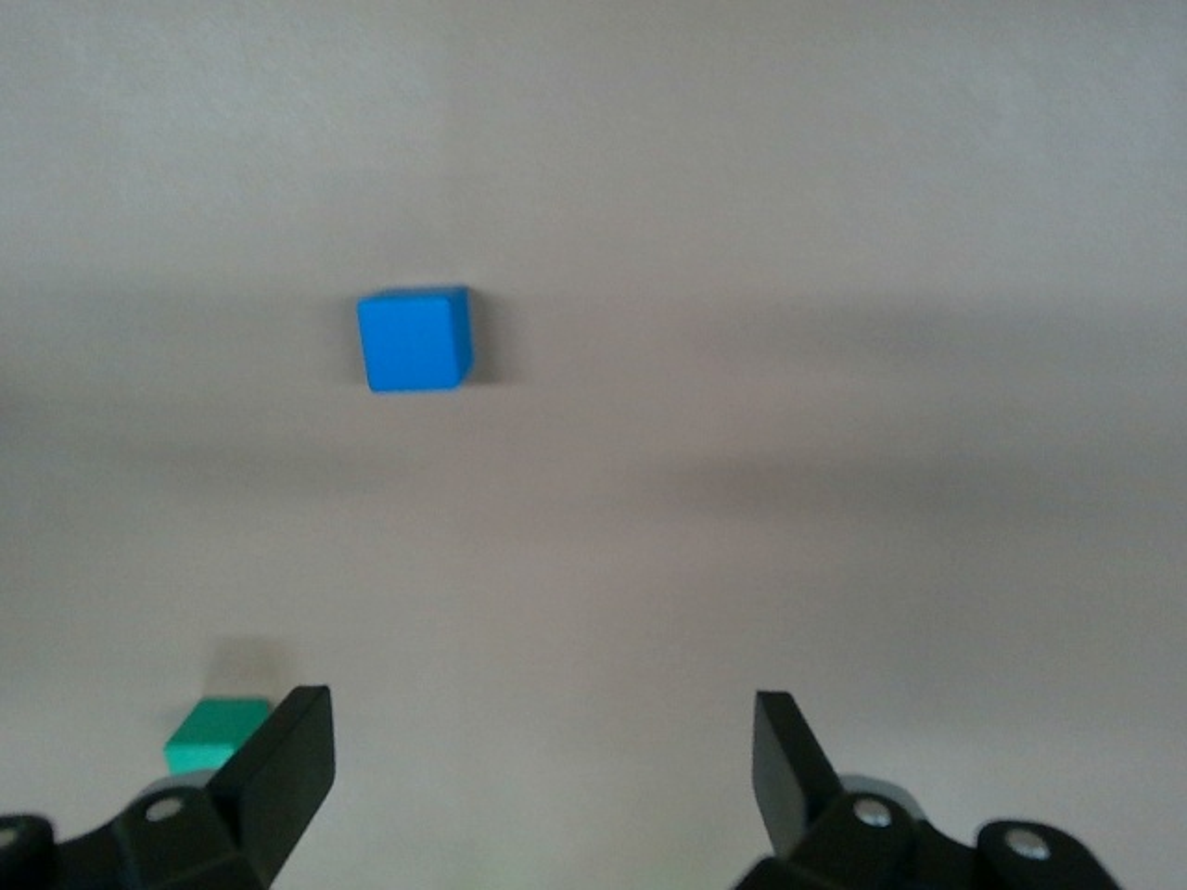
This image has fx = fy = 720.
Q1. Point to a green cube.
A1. (x=221, y=737)

